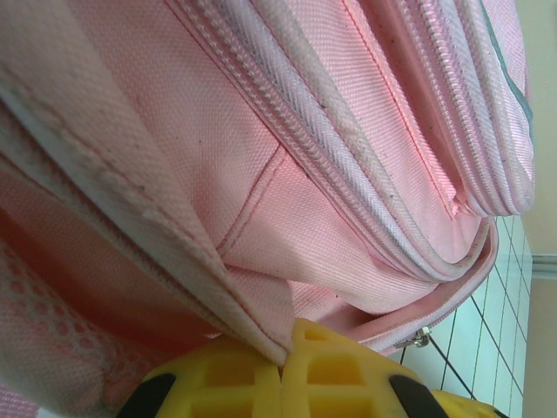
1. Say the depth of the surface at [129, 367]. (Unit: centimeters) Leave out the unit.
7.7
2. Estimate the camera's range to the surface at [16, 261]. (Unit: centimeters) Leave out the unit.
6.7
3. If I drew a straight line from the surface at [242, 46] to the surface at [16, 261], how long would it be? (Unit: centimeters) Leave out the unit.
6.1
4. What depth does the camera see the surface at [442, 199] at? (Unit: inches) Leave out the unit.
5.3
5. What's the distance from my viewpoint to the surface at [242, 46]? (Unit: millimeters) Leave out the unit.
67
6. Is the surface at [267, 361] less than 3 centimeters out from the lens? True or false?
False.
